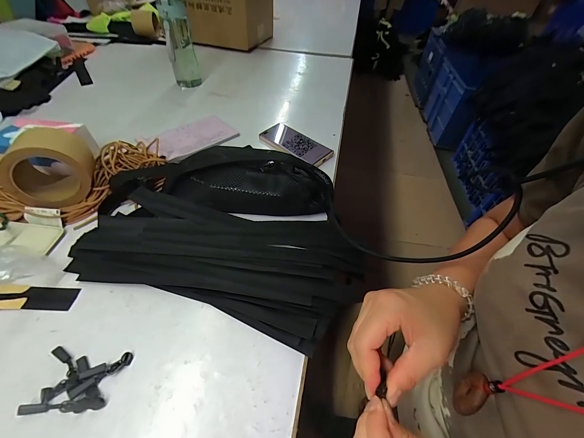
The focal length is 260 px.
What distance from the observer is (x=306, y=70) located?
2.911 ft

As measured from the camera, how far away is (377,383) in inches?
8.56

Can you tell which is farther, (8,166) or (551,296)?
(8,166)

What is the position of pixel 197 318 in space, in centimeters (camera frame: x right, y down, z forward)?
(-12.1, 12.7, 33.5)

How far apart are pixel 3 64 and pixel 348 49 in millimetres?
2170

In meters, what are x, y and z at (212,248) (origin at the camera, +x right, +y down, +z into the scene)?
(-0.118, 0.044, 0.389)

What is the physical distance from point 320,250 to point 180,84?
664 millimetres

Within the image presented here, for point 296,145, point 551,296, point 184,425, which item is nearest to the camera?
point 551,296

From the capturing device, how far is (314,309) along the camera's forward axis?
1.118ft

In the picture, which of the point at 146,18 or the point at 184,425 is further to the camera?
the point at 146,18

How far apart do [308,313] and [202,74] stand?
2.471 ft

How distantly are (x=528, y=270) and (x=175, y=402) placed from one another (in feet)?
1.156

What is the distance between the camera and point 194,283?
1.146 ft

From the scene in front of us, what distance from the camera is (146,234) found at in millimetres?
401

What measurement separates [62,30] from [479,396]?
1227 millimetres

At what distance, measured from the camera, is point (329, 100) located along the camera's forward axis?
3.241 ft

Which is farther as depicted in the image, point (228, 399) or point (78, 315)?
point (78, 315)

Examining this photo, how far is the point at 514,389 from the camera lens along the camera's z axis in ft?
0.607

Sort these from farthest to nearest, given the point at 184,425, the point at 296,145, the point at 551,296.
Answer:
the point at 296,145, the point at 184,425, the point at 551,296

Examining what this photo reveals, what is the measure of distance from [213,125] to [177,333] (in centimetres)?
45.2

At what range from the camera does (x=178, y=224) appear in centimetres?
41.6

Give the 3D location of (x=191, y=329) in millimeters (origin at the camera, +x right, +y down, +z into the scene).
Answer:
(-126, 137, 326)

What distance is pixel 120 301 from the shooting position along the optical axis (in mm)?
343
